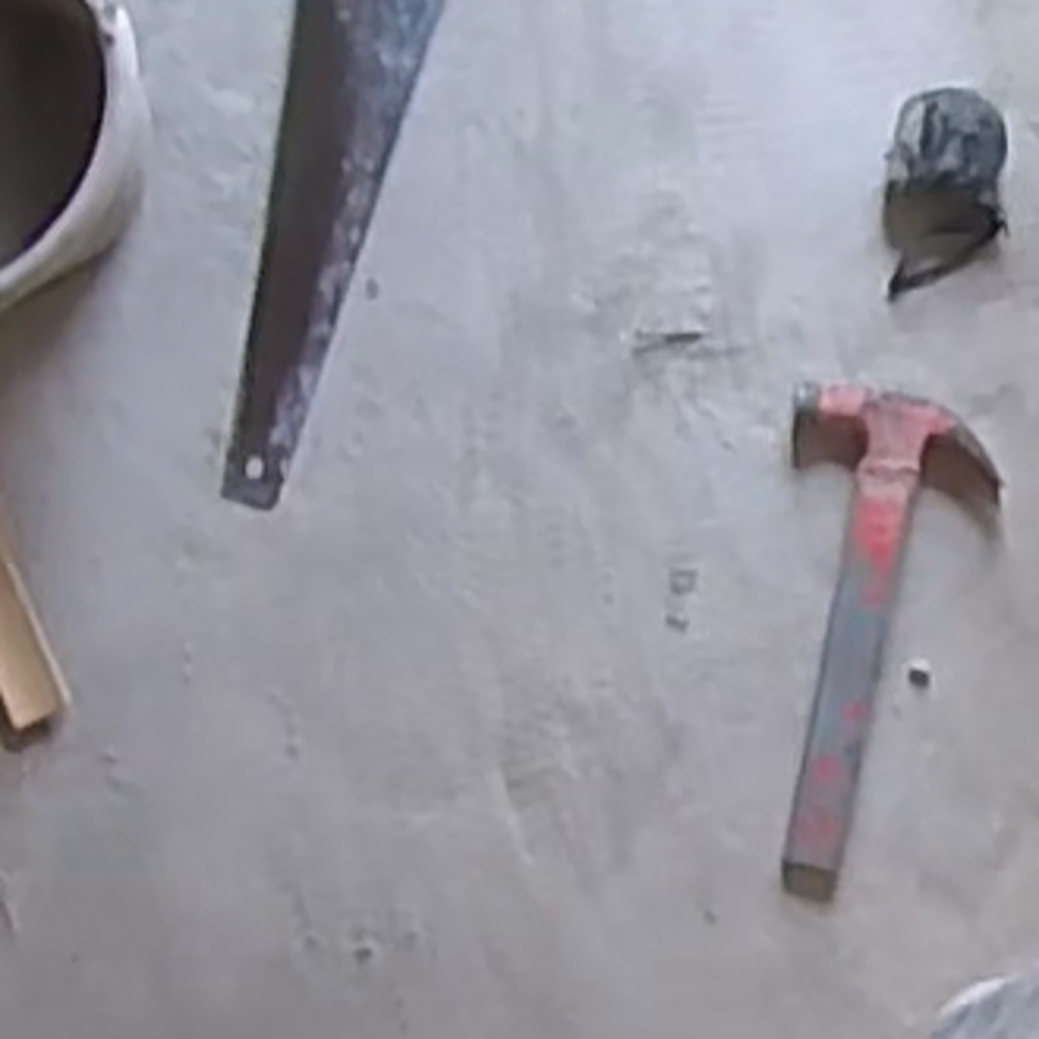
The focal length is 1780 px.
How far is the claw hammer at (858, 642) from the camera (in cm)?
103.6
